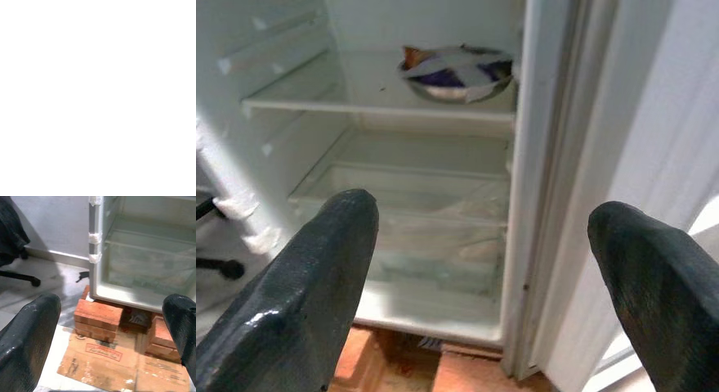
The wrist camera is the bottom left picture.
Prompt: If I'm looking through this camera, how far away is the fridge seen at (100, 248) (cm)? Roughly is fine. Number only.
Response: 57

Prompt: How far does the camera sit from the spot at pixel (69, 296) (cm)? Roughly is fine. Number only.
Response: 100

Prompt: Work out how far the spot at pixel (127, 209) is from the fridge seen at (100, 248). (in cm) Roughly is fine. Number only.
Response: 30

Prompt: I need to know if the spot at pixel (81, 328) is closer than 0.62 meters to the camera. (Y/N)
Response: N.

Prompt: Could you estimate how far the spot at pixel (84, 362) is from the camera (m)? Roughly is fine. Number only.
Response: 0.77

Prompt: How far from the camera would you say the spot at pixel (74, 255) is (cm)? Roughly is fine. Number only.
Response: 113

